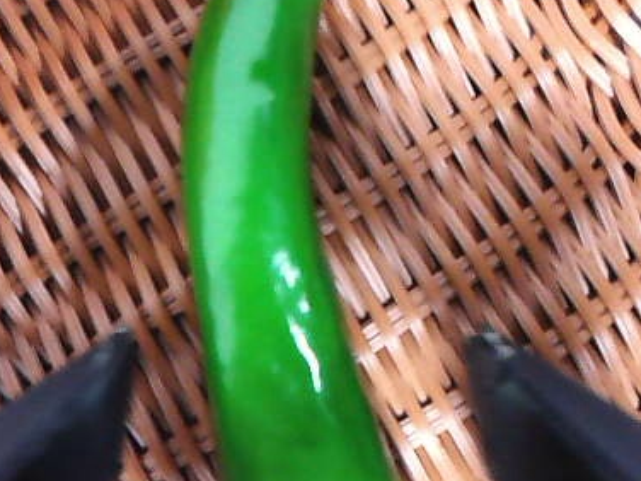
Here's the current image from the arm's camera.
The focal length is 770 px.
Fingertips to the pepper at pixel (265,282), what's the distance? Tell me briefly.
The Euclidean distance from the gripper fingertips to the pepper at pixel (265,282) is 2.0 cm.

